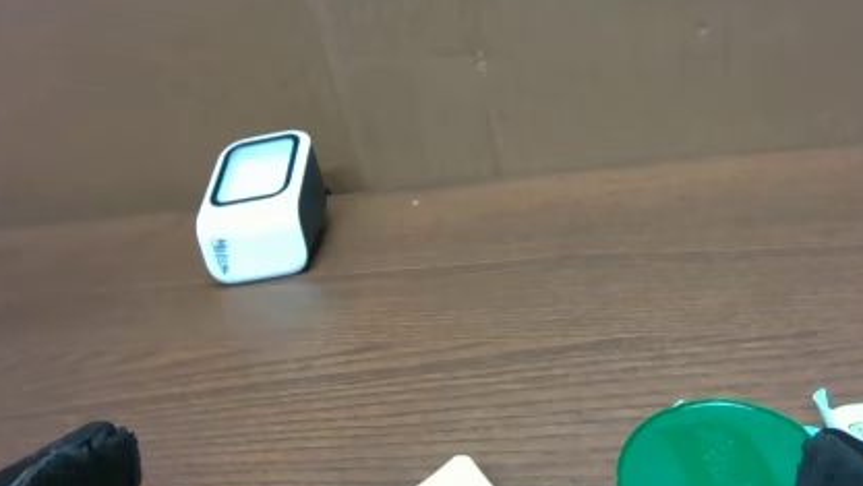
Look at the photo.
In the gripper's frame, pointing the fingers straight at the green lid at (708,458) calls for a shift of 7.0 centimetres to the right and 8.3 centimetres down.
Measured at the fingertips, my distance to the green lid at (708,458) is 13.9 centimetres.
